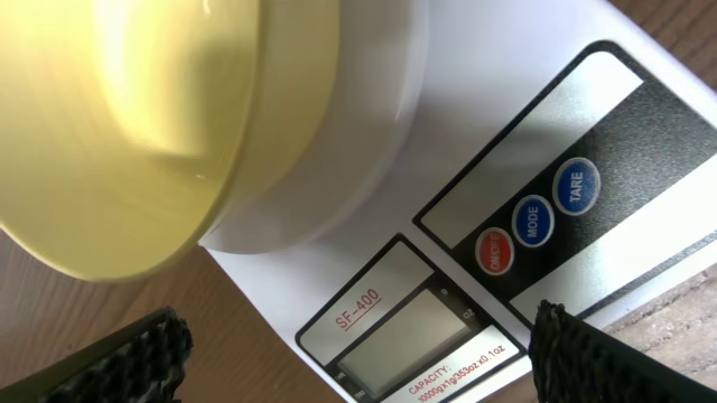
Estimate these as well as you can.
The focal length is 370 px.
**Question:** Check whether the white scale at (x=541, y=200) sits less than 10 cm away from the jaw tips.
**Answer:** Yes.

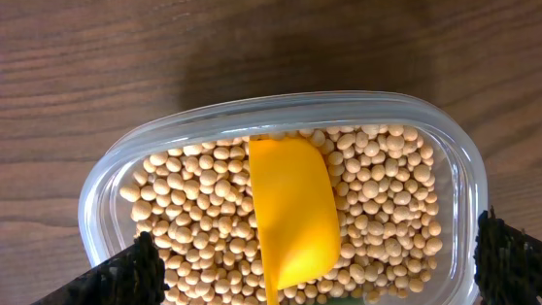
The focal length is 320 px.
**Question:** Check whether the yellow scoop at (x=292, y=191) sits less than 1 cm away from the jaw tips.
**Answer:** No.

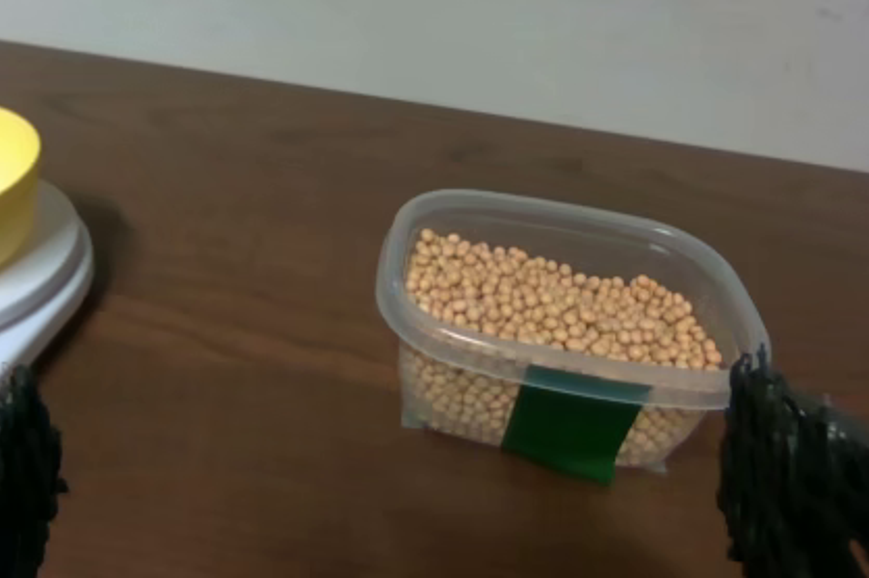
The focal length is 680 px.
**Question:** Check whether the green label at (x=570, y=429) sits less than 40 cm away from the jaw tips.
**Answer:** Yes.

